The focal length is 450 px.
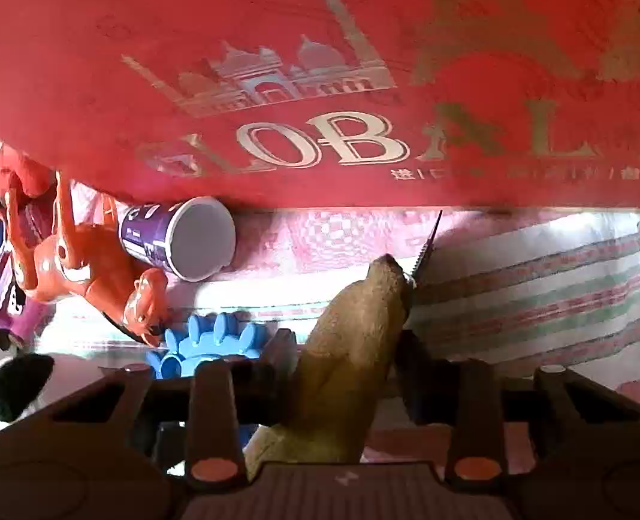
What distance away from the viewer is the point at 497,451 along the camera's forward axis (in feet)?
0.203

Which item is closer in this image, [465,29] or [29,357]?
[465,29]

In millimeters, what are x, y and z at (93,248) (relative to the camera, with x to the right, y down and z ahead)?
(-147, -6, 264)

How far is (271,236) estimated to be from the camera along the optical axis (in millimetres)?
257

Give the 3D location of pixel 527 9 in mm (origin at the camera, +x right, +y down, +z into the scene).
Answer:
(46, -56, 81)

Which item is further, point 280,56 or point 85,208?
point 85,208

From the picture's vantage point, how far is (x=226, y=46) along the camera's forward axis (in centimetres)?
11.5

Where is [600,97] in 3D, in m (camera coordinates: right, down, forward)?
(0.081, -0.046, 0.105)

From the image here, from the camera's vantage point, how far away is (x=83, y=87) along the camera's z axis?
0.142 meters

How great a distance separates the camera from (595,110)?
0.363 ft

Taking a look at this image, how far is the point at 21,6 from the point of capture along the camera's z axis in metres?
0.093

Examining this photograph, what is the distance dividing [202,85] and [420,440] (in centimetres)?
17.4

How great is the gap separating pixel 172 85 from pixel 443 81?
8.9 cm

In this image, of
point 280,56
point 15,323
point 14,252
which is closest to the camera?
point 280,56

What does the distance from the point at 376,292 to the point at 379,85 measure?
0.062m

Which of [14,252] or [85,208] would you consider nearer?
[14,252]

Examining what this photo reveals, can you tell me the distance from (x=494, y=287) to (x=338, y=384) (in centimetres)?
11.5

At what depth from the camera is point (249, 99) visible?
0.144 metres

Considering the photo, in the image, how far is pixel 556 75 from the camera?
0.333 ft

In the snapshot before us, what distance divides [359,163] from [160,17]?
10.1 centimetres

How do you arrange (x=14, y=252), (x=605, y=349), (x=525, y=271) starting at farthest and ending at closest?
(x=14, y=252) > (x=525, y=271) > (x=605, y=349)

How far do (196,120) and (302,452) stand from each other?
12.5 centimetres

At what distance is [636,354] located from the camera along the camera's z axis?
0.150 meters
